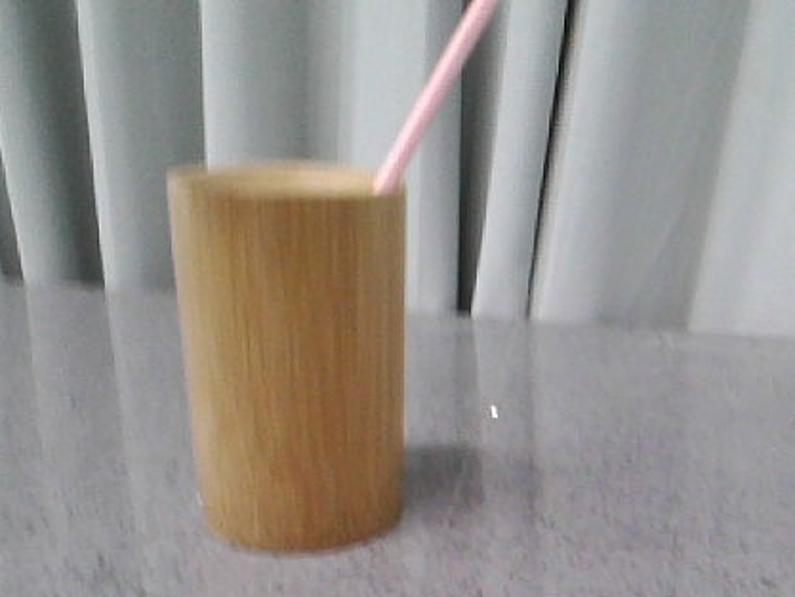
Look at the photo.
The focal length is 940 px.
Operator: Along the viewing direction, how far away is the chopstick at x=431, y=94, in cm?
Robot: 33.5 cm
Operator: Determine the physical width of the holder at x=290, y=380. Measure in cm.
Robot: 7.8 cm
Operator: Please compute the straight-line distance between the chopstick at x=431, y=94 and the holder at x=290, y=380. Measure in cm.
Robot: 11.4 cm
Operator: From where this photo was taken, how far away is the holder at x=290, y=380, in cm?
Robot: 32.0 cm
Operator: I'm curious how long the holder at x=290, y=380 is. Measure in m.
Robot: 0.150 m
